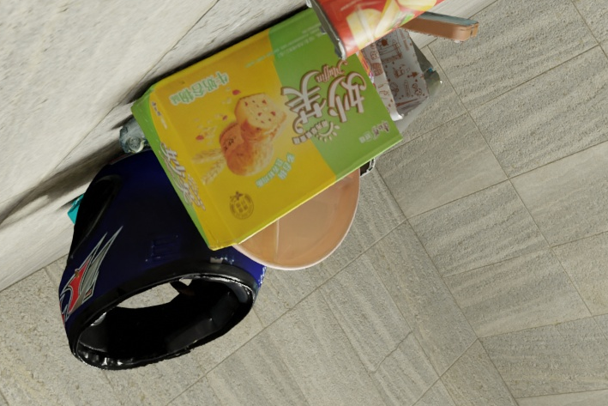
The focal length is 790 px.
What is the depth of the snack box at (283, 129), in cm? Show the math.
Edge pixels: (169, 179), (364, 66)
True size ≈ 21.2 cm
Apparent size = √((364 - 169)² + (179 - 66)²) = 225 px
Distance = focal length · true size / apparent size = 790 · 21.2 / 225 = 74.4 cm
